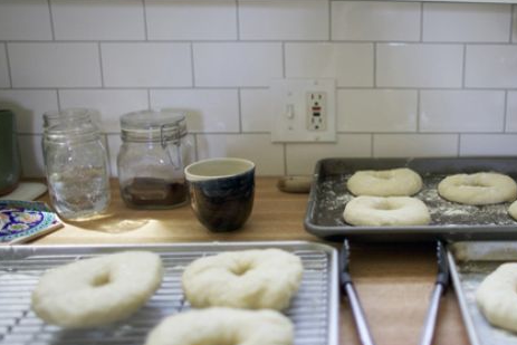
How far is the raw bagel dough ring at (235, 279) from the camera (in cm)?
63.4
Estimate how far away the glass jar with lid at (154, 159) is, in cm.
99.4
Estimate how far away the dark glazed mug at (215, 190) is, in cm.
82.9
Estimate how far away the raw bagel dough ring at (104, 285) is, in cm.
61.9
